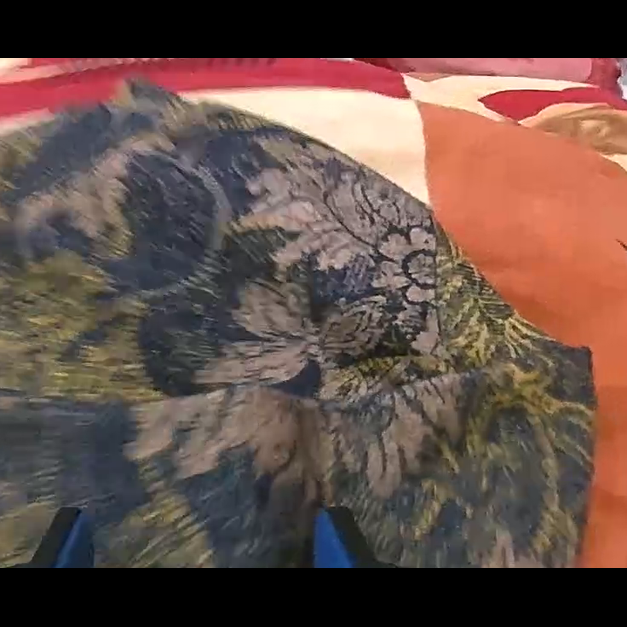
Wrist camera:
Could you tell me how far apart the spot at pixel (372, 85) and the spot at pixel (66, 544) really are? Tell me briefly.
roughly 278 mm

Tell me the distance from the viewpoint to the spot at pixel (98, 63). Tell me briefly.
318 mm from the camera.

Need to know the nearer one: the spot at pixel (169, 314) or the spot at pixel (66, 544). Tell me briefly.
The spot at pixel (66, 544) is closest.

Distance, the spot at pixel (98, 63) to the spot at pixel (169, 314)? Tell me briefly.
About 262 mm, straight-line.

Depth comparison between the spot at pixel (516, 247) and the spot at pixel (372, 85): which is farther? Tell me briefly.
My answer is the spot at pixel (372, 85).

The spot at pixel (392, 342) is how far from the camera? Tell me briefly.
Approximately 146 mm.

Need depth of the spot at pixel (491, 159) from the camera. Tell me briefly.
The depth is 235 mm.

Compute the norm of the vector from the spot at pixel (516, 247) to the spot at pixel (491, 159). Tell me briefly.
Around 54 mm.

